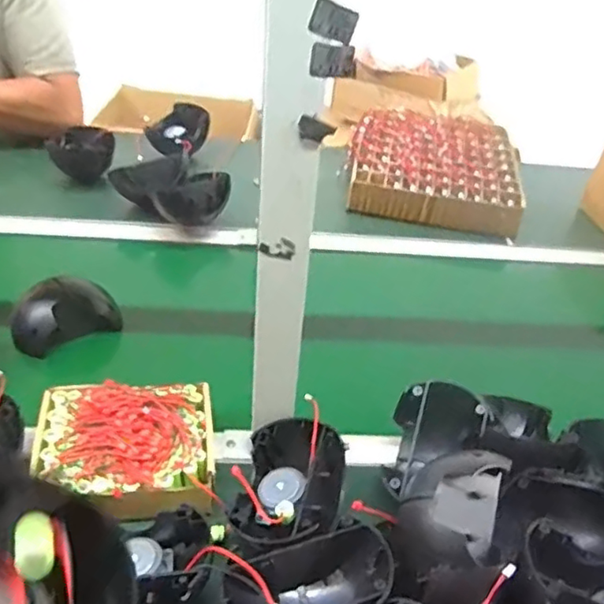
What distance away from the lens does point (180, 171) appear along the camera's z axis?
104.7cm

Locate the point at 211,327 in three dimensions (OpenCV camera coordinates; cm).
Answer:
(-12.8, 3.9, 86.2)

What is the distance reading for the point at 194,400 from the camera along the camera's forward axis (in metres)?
0.620

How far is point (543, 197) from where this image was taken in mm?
1287

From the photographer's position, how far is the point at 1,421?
1.859 feet

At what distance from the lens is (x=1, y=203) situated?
1.122 meters

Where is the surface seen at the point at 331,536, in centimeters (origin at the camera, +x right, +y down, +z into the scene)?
(2.4, 19.5, 48.1)

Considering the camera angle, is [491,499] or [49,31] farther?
[49,31]

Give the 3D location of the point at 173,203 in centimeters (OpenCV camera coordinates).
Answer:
(-20.2, -14.8, 98.0)

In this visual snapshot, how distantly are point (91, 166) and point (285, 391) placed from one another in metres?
0.736

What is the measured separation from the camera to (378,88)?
225.8cm

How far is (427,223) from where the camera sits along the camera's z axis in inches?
43.35

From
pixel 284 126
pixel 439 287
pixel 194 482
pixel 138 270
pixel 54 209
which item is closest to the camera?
pixel 284 126

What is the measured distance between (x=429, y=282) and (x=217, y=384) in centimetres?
55.8

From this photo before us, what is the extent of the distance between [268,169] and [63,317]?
40.9 cm

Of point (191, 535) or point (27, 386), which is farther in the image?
point (27, 386)

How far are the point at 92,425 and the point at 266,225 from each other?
262mm

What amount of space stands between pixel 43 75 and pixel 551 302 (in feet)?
3.478

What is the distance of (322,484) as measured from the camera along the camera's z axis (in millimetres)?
549

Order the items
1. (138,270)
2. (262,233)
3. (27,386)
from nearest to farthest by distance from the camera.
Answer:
(262,233)
(27,386)
(138,270)

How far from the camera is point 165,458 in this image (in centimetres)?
54.2

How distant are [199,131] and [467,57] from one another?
1.375 meters

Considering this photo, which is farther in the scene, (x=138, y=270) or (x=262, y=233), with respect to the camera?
(x=138, y=270)
